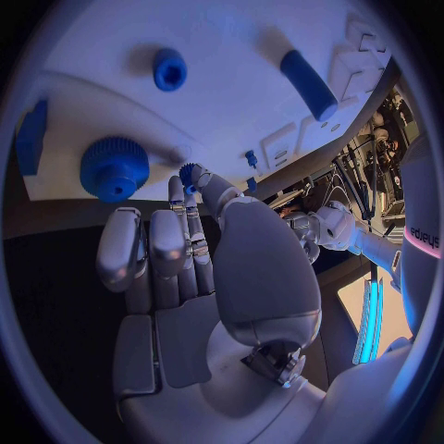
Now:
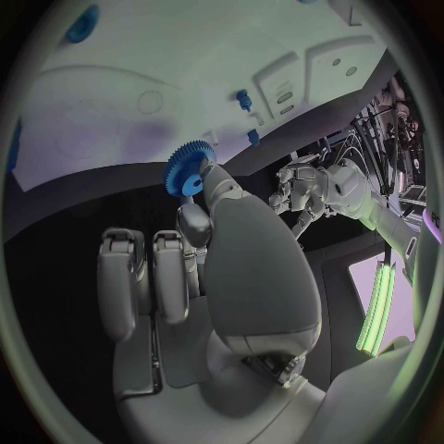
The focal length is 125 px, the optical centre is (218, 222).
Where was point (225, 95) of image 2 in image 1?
[236, 154]
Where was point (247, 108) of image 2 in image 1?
[253, 165]
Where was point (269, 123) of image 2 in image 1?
[266, 173]
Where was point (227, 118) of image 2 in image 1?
[233, 170]
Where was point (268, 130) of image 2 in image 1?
[263, 177]
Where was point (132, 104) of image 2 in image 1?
[166, 151]
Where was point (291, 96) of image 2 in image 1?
[286, 153]
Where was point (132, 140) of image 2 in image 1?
[155, 180]
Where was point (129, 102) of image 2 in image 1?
[165, 149]
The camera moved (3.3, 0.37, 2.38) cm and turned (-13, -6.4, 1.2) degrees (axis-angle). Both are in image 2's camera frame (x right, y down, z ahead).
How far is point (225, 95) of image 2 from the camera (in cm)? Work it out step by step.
In image 1: (236, 154)
Lens distortion: too large to triangulate
Depth ≈ 11.2 cm
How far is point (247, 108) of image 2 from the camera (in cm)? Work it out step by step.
In image 1: (253, 165)
Lens distortion: too large to triangulate
Depth ≈ 11.8 cm
